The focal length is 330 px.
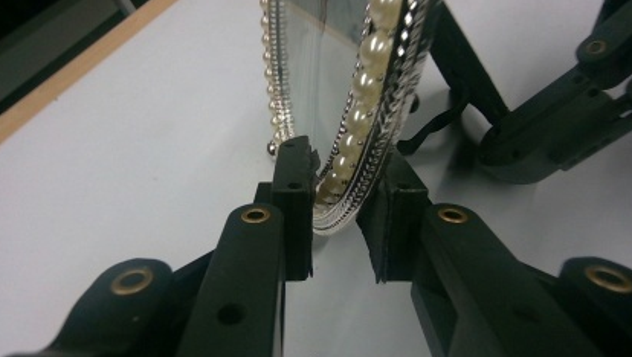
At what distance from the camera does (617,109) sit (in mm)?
102

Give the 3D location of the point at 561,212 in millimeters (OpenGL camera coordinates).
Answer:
(101, -14, -137)

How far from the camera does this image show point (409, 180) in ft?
0.274

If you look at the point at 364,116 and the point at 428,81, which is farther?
the point at 428,81

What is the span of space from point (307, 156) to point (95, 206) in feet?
0.539

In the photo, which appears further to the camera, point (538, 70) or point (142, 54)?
point (142, 54)

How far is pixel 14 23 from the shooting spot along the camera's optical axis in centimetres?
135.7

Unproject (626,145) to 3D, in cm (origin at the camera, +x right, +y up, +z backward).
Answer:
(13.8, 1.5, -14.8)

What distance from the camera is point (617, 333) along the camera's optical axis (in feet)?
0.170

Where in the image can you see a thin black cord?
[435,124]

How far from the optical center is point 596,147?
0.349 ft

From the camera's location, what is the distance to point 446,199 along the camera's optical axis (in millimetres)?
151

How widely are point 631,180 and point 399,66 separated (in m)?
0.136

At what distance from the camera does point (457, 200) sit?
0.491 ft

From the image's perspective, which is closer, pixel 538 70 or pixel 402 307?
pixel 402 307

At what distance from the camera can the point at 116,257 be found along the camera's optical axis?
171mm

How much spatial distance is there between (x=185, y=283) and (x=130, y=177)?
0.540 feet

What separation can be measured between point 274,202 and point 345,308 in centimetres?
7.3
